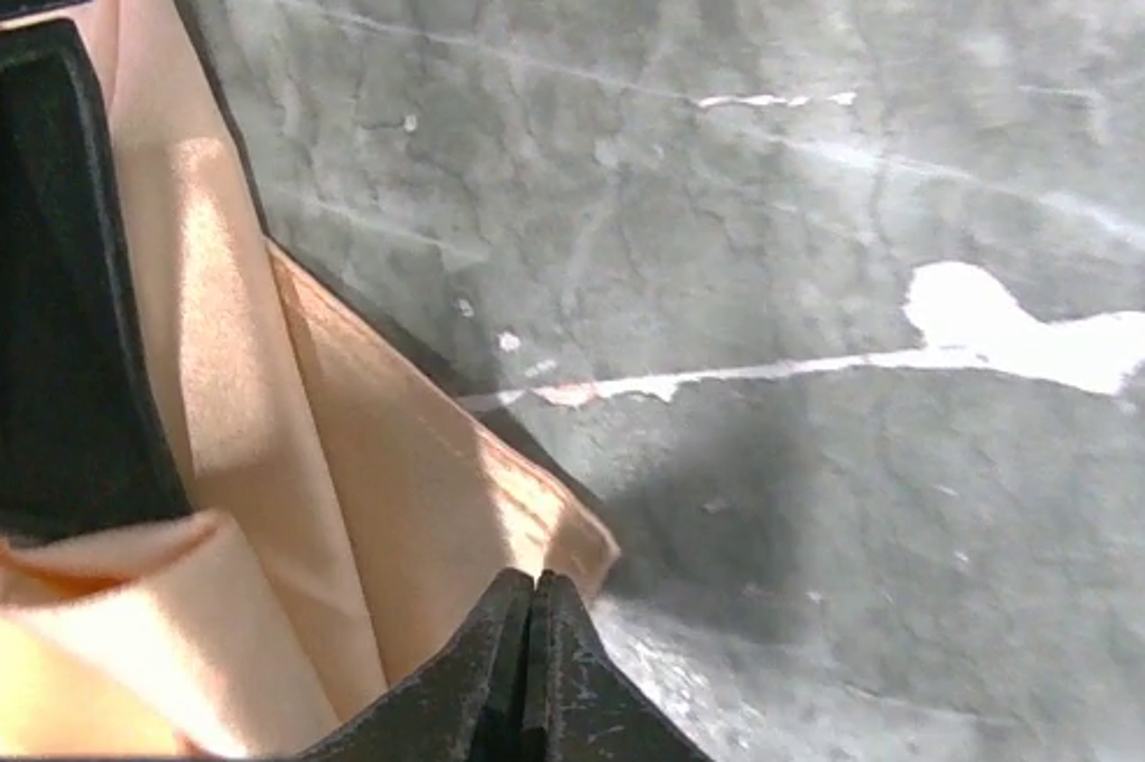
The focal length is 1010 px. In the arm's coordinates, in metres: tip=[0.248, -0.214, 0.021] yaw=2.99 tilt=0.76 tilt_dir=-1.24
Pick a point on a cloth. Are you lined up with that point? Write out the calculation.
Cloth: at (207, 630)
Where the gripper would land, going straight down: (570, 567)
Error right in the picture ≈ -0.036 m
Error up in the picture ≈ -0.001 m
Picture right, in the arm's axes = (cos(yaw), sin(yaw)) = (cos(2.99), sin(2.99)) = (-0.989, 0.151)
Picture up, in the arm's axes = (-sin(yaw), cos(yaw)) = (-0.151, -0.989)
Move = error right × picture right + error up × picture up = -0.036 × (-0.989, 0.151) + (-0.001) × (-0.151, -0.989) = (0.036, -0.004) m
Goal = tip + move = (0.248, -0.214) + (0.036, -0.004) = (0.284, -0.218) m
Distance to move = √(0.036² + (-0.004)²) = 0.036 m
Lined up (within 0.02 m)? 0.036 ≥ 0.02, so no
